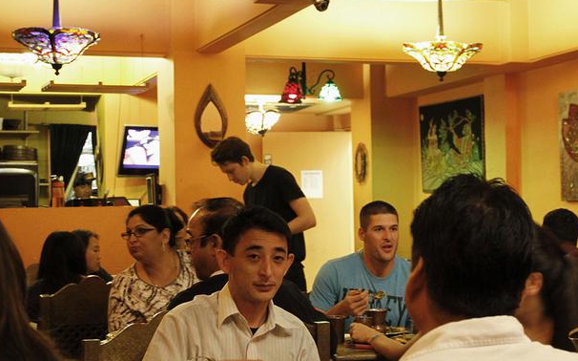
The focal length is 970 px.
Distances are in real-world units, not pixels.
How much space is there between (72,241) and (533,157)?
21.1 feet

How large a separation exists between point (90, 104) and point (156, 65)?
158 inches

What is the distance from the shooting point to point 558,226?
6777 millimetres

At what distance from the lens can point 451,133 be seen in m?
12.2

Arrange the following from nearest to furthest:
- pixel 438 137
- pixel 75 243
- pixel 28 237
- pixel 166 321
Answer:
pixel 166 321 < pixel 75 243 < pixel 28 237 < pixel 438 137

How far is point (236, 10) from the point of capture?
7.45m

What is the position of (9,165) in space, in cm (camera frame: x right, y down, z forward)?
(-368, -19, 1273)

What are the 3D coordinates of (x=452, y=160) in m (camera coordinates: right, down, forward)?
(2.04, -0.24, 12.17)

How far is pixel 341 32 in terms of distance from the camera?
931 cm

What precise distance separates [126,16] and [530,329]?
6690 mm

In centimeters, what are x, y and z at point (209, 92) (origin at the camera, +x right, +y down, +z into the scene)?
(-71, -79, 867)

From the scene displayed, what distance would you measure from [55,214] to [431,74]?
16.8ft

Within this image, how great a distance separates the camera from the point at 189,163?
866cm

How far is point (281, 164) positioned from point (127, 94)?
350cm

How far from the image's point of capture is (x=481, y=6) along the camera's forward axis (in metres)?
9.87

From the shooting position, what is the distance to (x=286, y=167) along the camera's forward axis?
48.3ft

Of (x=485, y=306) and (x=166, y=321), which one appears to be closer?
(x=485, y=306)

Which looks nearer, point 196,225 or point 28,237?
point 196,225

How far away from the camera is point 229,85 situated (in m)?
8.78

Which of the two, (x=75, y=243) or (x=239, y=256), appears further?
(x=75, y=243)

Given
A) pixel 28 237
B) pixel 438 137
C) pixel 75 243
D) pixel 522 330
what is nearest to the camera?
pixel 522 330

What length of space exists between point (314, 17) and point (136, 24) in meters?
1.74

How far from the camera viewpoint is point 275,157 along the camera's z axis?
582 inches
